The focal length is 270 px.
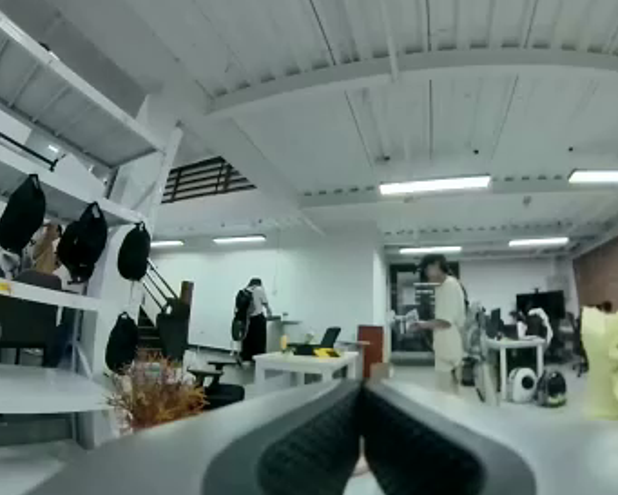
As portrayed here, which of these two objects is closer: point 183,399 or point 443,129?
point 183,399

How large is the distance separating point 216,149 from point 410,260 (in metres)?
3.995

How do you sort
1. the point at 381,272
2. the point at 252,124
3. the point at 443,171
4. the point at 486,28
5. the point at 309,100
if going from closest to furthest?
the point at 486,28 → the point at 309,100 → the point at 252,124 → the point at 443,171 → the point at 381,272

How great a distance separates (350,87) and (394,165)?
1.541 meters

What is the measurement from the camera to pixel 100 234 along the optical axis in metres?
1.035

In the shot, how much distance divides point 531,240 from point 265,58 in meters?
5.404

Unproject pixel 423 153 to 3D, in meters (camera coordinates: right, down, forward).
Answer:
(1.308, -1.114, 2.889)

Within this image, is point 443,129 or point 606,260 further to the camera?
point 606,260

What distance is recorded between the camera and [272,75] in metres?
2.125

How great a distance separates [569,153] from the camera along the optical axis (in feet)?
7.523

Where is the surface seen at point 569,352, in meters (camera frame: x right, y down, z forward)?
(4.699, 2.008, 3.451)

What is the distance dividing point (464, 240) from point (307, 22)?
15.321ft

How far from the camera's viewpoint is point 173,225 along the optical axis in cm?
588.7

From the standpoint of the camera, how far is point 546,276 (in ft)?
14.001

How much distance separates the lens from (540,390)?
2.255m

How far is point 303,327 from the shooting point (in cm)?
479.3

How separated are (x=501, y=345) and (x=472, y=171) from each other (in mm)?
2353

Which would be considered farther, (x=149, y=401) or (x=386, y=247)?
(x=386, y=247)

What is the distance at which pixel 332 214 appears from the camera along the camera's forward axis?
186.39 inches

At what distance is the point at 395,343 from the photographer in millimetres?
4967

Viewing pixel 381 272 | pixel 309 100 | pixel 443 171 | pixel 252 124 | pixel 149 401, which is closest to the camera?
pixel 149 401

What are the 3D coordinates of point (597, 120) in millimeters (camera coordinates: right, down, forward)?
(2920, -1350, 1714)

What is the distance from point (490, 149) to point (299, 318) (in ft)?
13.111
